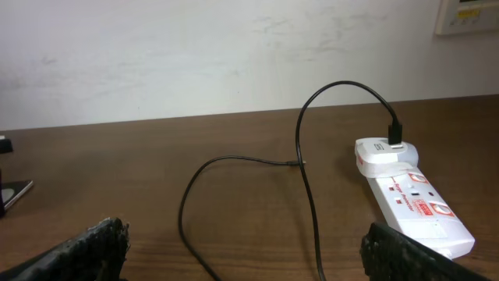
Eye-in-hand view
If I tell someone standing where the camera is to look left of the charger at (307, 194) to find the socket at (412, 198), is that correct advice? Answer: no
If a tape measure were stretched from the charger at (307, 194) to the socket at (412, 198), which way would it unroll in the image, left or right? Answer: right
